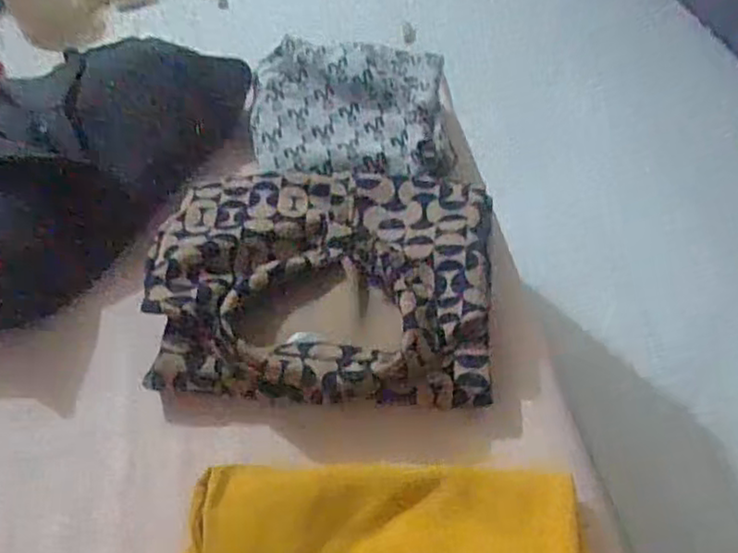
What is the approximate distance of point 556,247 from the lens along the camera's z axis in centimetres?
202.2

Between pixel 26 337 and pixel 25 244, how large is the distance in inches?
4.03

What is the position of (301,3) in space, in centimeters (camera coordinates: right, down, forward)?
(-20.5, -82.6, 206.3)

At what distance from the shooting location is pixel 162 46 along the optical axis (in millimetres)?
850

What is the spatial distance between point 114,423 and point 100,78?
0.422 meters

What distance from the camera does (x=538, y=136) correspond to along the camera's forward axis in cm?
197.1

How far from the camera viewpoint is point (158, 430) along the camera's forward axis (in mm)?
641

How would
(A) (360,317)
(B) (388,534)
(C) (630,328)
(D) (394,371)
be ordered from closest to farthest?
(B) (388,534)
(D) (394,371)
(A) (360,317)
(C) (630,328)

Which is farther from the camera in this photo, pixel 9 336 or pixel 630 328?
pixel 630 328

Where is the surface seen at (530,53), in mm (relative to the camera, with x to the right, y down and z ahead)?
(462, -640, 1955)

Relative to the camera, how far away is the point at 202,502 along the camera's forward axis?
52.8cm

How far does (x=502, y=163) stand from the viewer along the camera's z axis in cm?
202.4

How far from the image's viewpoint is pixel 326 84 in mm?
859

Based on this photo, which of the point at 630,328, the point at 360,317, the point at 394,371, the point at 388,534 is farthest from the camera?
the point at 630,328

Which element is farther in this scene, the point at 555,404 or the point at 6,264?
the point at 6,264

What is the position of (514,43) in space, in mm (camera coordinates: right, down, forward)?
(422, -674, 1976)

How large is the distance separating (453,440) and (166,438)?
0.268 m

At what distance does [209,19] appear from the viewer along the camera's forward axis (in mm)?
2104

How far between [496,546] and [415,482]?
81 millimetres

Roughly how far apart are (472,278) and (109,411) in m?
0.373

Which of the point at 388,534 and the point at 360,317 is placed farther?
the point at 360,317

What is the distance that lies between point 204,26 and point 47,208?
1520 millimetres

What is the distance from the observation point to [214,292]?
679 millimetres
